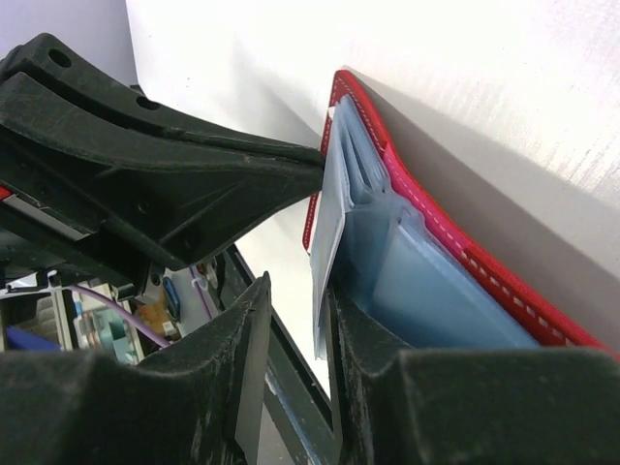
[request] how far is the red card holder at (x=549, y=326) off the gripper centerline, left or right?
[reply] 5.7 centimetres right
